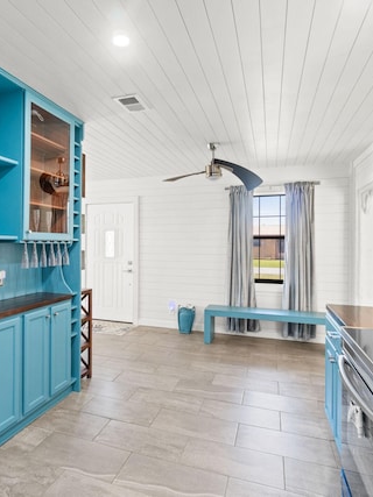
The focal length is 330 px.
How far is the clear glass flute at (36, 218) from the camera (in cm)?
273.3
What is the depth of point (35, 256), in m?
2.79
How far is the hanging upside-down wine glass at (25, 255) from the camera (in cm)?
269.7
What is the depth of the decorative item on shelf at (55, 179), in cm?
298.6
